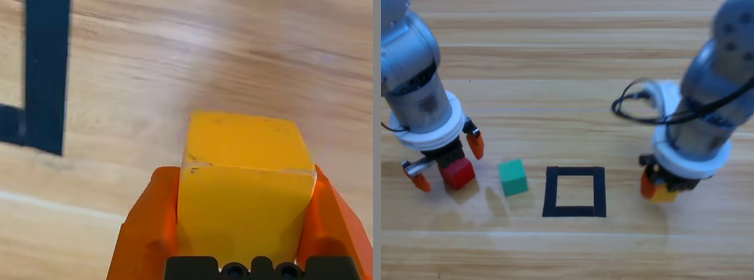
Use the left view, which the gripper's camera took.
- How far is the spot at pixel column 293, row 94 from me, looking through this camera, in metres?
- Around 0.160 metres
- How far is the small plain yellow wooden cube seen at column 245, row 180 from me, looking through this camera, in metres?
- Around 0.116 metres
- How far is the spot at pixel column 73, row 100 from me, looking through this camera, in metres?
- Around 0.174 metres
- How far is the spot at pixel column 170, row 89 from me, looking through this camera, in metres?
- Around 0.166 metres
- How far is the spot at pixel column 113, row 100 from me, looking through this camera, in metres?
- Around 0.171 metres
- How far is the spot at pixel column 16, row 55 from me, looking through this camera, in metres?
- Around 0.169 metres
